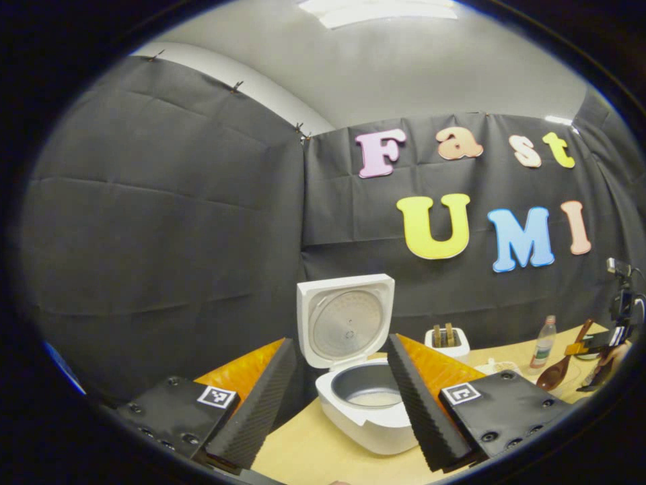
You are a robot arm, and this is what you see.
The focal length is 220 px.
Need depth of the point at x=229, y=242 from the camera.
It's roughly 0.806 m from the lens.

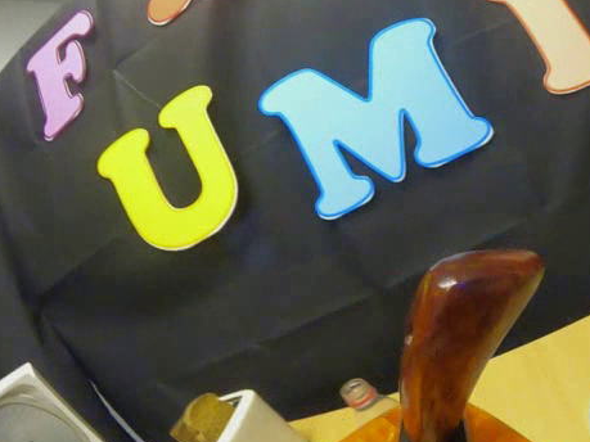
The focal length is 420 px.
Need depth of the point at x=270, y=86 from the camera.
It's roughly 0.737 m from the lens.

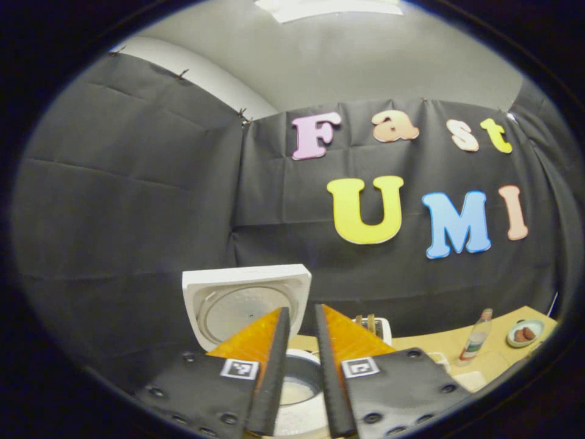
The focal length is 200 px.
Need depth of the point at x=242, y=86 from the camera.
It's roughly 2.156 m from the lens.

